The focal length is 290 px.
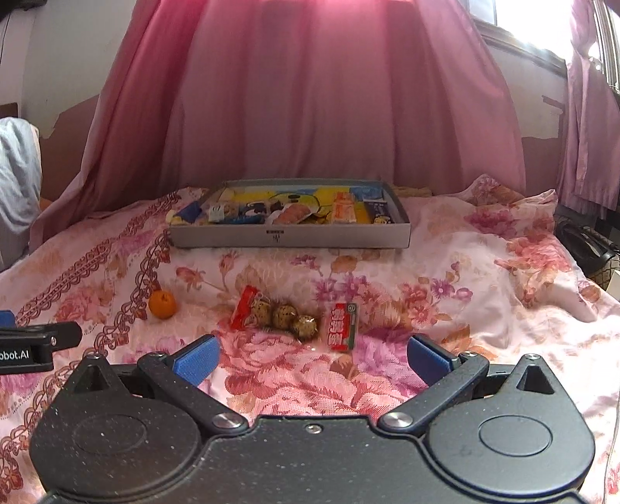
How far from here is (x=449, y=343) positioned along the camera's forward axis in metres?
0.322

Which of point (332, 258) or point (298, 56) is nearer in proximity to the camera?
point (332, 258)

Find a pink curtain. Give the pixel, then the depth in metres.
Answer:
[310, 97], 0.615 metres

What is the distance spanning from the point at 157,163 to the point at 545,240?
3.136ft

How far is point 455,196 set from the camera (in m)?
0.509

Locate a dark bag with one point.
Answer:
(589, 242)

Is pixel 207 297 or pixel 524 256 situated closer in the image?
pixel 207 297

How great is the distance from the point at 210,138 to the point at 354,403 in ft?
2.177

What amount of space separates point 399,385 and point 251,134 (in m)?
0.679

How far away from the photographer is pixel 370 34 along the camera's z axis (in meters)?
0.495

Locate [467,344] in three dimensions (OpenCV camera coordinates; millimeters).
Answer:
(189, 95, 307)

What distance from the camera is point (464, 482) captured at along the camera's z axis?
0.035 m

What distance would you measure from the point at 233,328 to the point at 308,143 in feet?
1.733

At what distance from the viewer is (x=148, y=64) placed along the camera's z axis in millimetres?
463

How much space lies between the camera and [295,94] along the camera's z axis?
631 millimetres

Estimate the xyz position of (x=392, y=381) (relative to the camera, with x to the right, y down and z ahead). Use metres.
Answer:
(0.083, 0.120, 0.278)

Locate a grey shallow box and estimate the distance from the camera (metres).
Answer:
[290,237], 0.393 metres

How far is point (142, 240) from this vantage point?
1.365 feet

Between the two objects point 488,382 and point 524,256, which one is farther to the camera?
point 524,256

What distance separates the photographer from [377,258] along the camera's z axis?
0.385 metres
